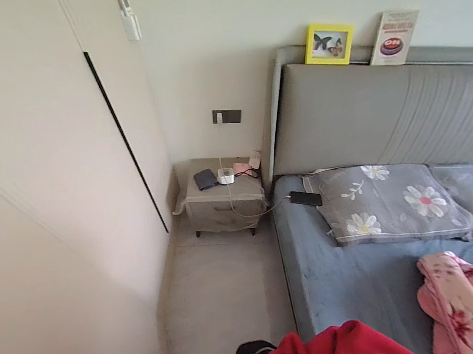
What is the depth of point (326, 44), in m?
0.880
